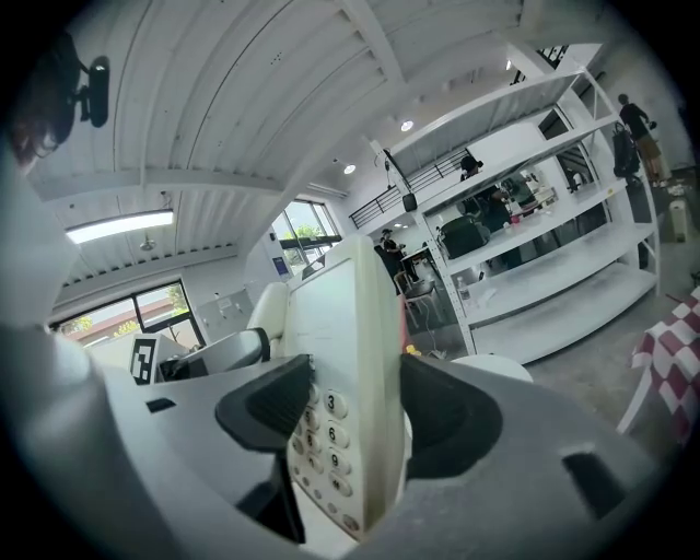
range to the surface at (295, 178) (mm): 1930
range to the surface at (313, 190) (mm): 6335
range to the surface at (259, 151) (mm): 1439
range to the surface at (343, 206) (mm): 8063
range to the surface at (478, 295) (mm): 1079
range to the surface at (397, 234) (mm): 7349
